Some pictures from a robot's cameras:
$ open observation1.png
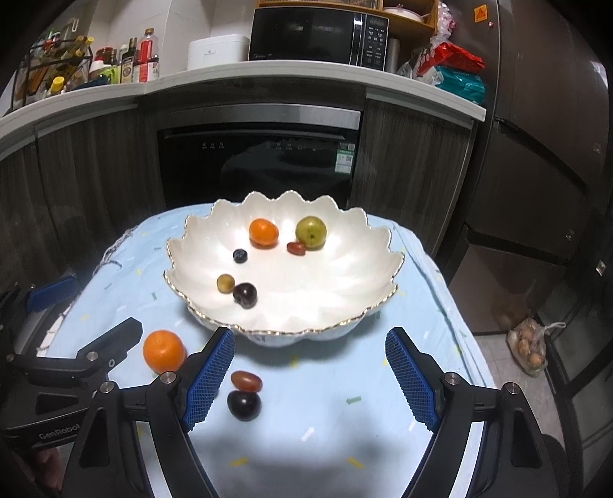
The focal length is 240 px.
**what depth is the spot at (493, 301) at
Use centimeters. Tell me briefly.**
Depth: 68.0 centimetres.

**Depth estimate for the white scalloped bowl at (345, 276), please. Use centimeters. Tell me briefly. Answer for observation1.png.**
Depth: 32.0 centimetres.

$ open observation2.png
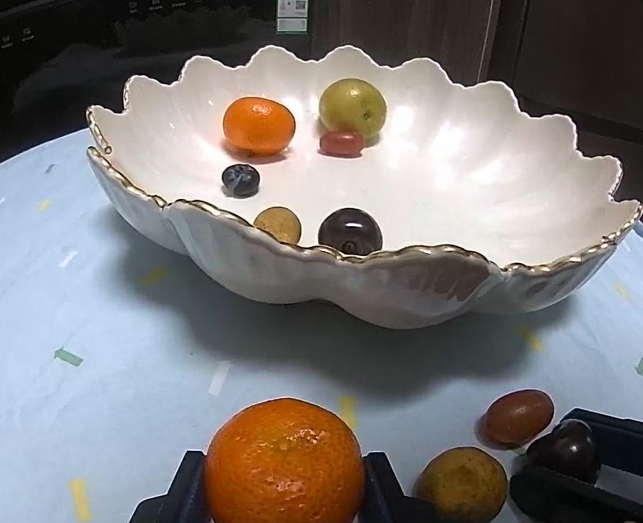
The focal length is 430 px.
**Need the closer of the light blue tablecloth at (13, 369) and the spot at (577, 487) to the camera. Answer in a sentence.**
The spot at (577, 487) is closer.

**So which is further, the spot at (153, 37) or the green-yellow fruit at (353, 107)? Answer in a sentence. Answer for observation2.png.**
The more distant is the spot at (153, 37).

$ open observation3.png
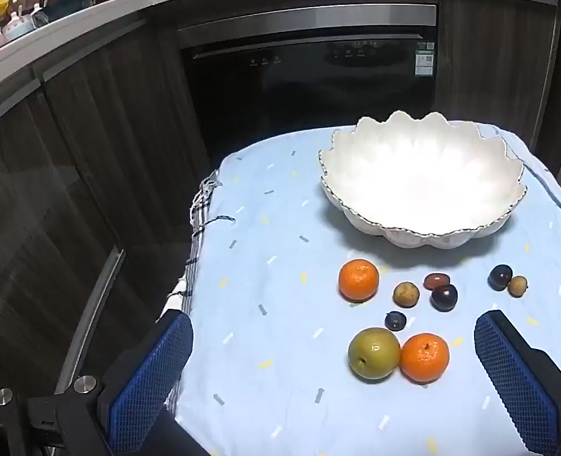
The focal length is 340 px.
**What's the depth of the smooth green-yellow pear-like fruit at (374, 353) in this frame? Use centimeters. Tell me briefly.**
About 27.3 centimetres.

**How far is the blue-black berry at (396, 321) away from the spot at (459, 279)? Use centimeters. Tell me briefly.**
Just about 10.0 centimetres.

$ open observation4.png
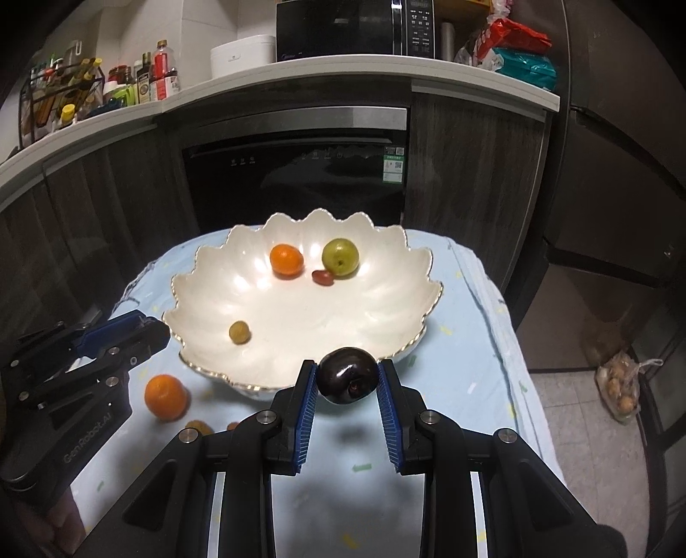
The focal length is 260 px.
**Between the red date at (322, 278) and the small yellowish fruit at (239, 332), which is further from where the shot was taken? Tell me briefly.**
Farther: the red date

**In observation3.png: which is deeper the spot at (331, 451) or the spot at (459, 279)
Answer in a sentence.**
The spot at (459, 279) is the farther one.

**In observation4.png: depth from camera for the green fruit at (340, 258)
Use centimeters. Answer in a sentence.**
The green fruit at (340, 258) sits about 32.2 centimetres away.

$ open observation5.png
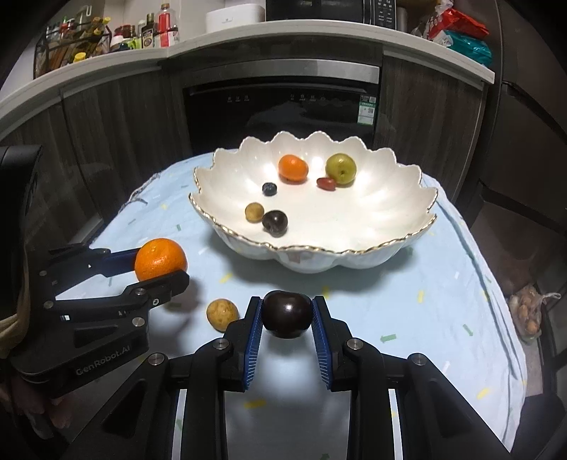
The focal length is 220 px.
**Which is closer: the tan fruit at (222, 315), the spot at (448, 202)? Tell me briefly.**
The tan fruit at (222, 315), I think.

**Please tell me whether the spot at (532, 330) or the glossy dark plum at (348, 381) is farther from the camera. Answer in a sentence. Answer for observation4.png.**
It's the spot at (532, 330).

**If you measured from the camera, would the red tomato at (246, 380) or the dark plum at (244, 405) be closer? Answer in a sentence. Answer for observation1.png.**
The dark plum is closest.

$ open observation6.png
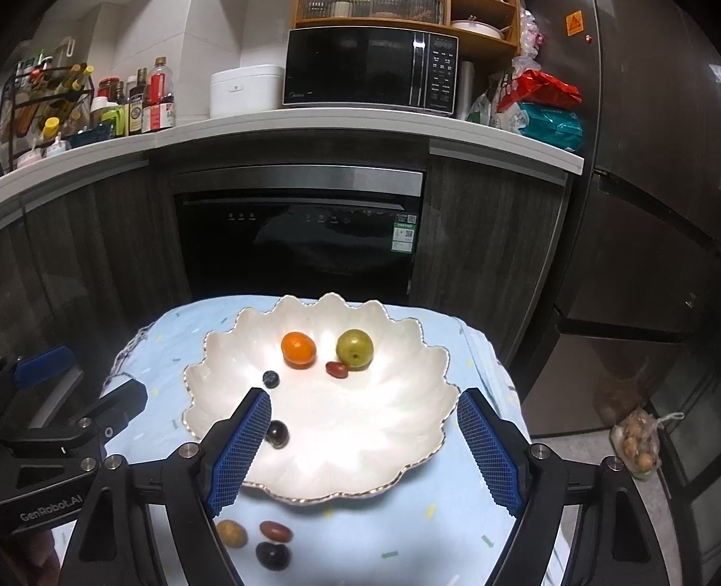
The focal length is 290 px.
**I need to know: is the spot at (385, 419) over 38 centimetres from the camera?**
No.

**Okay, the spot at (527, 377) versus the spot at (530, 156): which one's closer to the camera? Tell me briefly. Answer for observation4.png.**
Should be the spot at (527, 377).

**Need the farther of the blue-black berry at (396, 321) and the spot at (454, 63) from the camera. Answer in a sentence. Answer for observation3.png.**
The spot at (454, 63) is further.

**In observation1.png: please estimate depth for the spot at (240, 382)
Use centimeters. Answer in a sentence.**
The spot at (240, 382) sits about 18.4 centimetres away.

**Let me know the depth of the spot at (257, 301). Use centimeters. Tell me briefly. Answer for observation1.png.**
Estimated at 27.3 centimetres.

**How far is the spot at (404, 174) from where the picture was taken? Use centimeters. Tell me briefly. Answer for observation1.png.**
Looks like 57.7 centimetres.

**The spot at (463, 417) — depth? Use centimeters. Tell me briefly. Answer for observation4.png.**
Close to 19.6 centimetres.

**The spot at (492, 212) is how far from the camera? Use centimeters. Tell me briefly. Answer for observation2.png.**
Depth: 24.6 centimetres.

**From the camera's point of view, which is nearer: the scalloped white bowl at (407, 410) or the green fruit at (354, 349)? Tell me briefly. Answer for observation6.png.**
The scalloped white bowl, it seems.

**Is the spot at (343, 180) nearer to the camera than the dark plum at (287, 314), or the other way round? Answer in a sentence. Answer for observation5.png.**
The dark plum at (287, 314) is closest.

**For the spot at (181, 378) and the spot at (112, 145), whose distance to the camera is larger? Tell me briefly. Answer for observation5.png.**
the spot at (112, 145)

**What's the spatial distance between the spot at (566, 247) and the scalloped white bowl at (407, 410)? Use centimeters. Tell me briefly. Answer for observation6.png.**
Roughly 52.6 centimetres in a straight line.

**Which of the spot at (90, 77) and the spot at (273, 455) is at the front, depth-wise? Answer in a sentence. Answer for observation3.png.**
The spot at (273, 455) sits closer.

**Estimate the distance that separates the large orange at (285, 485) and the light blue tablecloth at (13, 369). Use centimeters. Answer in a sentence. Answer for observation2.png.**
My estimate is 12.9 centimetres.

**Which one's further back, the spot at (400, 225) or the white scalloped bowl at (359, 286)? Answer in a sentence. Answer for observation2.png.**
That would be the spot at (400, 225).

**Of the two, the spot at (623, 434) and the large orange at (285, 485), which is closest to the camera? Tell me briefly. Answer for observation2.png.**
Closer: the large orange at (285, 485)

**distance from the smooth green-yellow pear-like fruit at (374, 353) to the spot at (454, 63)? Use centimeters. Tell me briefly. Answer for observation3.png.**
Roughly 69.1 centimetres in a straight line.

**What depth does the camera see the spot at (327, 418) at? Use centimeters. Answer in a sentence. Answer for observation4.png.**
That's 20.7 centimetres.

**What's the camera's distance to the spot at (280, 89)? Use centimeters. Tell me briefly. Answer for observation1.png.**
Estimated at 46.3 centimetres.

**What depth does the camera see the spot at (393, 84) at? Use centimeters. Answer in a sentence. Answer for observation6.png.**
The camera is 59.1 centimetres from the spot at (393, 84).

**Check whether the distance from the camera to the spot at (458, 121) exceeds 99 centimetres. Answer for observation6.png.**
No.

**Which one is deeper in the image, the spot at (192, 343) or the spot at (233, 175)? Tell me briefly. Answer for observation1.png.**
The spot at (233, 175), by depth.

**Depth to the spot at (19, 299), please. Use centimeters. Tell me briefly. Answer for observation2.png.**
16.9 centimetres from the camera.

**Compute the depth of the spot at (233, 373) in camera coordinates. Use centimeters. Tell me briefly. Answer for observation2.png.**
About 14.9 centimetres from the camera.

